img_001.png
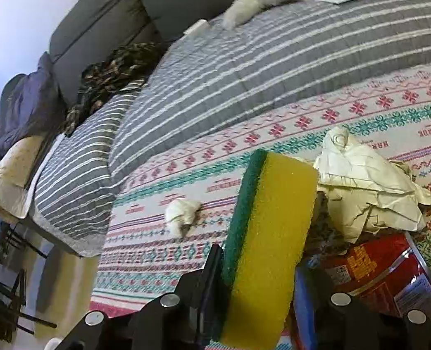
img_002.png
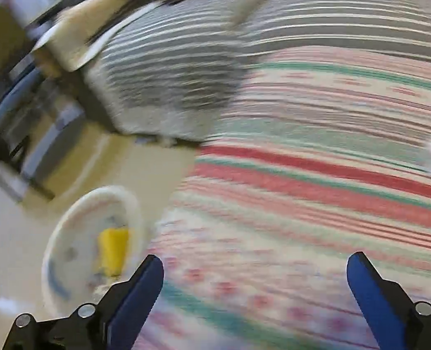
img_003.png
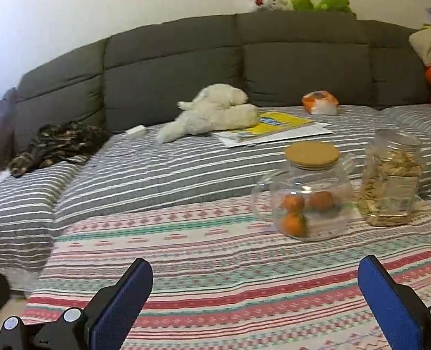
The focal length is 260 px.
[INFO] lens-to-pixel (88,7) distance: 97cm
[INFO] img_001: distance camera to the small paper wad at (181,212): 25cm
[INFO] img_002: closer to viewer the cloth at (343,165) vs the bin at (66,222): The cloth
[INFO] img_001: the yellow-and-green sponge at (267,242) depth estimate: 10cm
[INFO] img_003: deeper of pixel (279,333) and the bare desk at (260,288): The bare desk at (260,288)
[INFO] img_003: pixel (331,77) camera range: 90cm
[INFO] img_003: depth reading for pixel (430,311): 5cm
